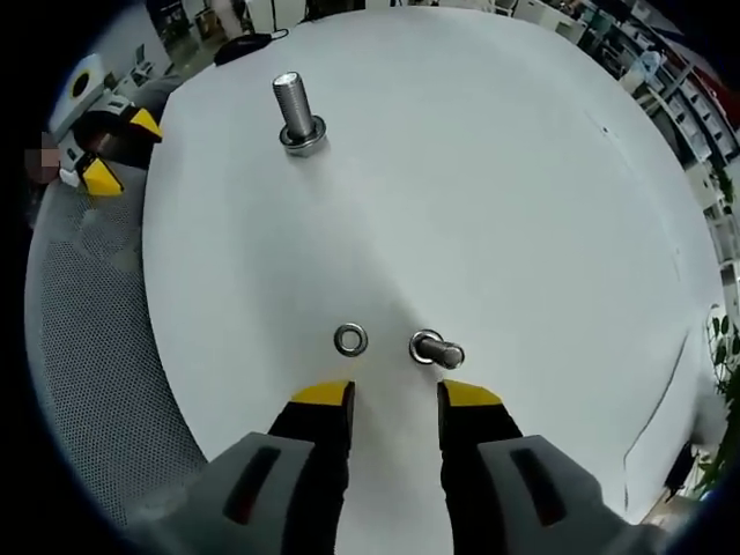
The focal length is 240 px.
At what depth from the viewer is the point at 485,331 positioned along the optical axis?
0.141 m

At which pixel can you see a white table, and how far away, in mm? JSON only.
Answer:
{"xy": [497, 185], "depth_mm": 165}

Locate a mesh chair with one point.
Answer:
[93, 359]

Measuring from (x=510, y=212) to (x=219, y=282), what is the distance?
217 mm

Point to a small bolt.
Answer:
(436,350)

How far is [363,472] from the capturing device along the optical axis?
119 millimetres

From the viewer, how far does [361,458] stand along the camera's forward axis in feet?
0.400

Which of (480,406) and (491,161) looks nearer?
(480,406)

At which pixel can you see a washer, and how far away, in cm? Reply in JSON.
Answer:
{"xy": [350, 340], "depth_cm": 13.9}

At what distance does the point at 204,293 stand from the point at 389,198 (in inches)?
5.96

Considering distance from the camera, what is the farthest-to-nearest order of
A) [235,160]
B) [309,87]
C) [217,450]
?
[309,87] > [235,160] > [217,450]

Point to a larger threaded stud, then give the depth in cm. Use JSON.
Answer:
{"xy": [297, 112], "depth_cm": 13.0}

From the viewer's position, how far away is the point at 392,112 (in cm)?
18.1

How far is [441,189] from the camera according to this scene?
0.162 metres

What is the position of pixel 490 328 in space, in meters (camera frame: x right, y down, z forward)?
(0.066, 0.033, 0.141)

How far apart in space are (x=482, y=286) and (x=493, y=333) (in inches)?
1.22

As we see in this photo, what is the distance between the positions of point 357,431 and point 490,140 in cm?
24.4

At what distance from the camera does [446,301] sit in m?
0.145

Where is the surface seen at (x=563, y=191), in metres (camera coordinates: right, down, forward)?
(0.159, -0.076, 0.167)

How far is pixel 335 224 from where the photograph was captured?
155 mm

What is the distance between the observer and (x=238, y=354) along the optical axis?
13.5 centimetres

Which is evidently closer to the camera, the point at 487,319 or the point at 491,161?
the point at 487,319
